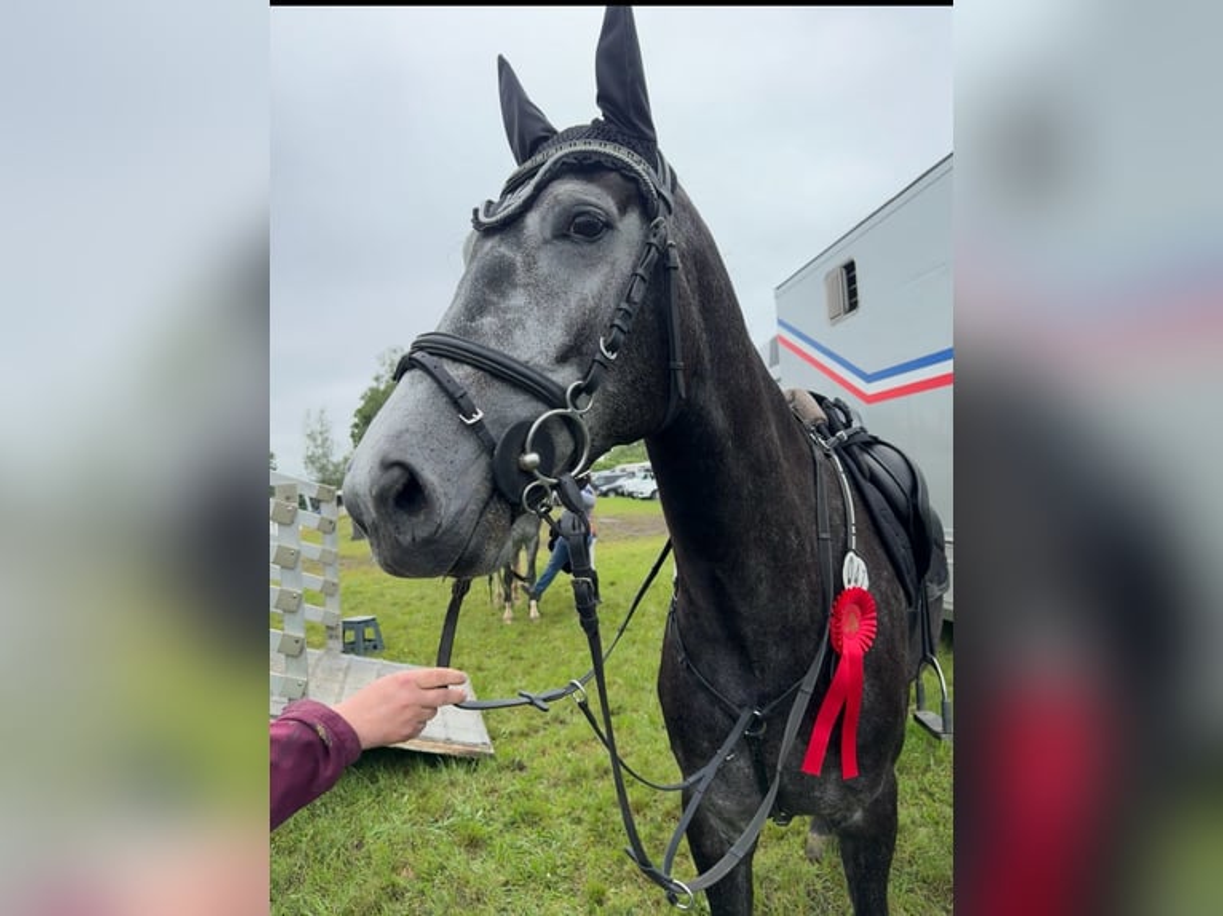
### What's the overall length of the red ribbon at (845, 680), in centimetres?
31.5cm

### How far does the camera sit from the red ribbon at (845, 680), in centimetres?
124.4cm

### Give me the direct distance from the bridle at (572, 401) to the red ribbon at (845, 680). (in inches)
26.3in

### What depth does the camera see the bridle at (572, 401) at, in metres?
0.974m

